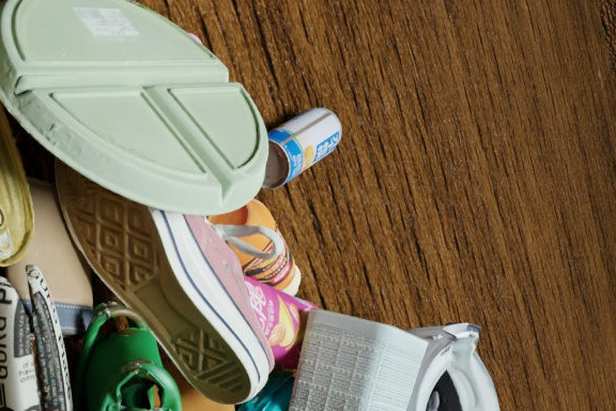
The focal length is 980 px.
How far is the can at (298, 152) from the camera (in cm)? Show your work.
Opposite edges: (266, 166), (341, 124)
Physical size: about 8.9 cm
Size in pixels = sqrt((341 - 266)^2 + (166 - 124)^2) = 86 px
Distance = focal length * physical size / size in pixels = 980 * 8.9 / 86 = 101.4 cm
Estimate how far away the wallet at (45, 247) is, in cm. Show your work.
Opposite edges: (27, 179), (88, 323)
Physical size: about 11.5 cm
Size in pixels = sqrt((88 - 27)^2 + (323 - 179)^2) = 156 px
Distance = focal length * physical size / size in pixels = 980 * 11.5 / 156 = 72.2 cm
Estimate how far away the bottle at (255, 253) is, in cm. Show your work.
Opposite edges: (236, 209), (293, 295)
Physical size: about 9.9 cm
Size in pixels = sqrt((293 - 236)^2 + (295 - 209)^2) = 103 px
Distance = focal length * physical size / size in pixels = 980 * 9.9 / 103 = 94.2 cm
